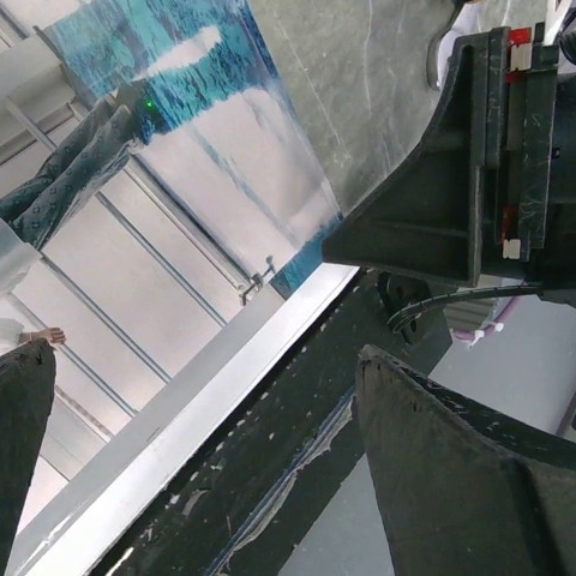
**Distance, please: fingertips to the marble. Answer in a sentence.**
The gap from the gripper tips to the marble is around 25.4 cm.

